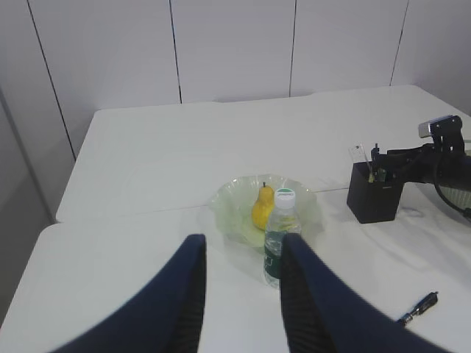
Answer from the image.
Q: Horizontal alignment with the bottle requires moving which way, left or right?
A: right
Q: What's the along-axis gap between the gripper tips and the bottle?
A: 37.6 cm
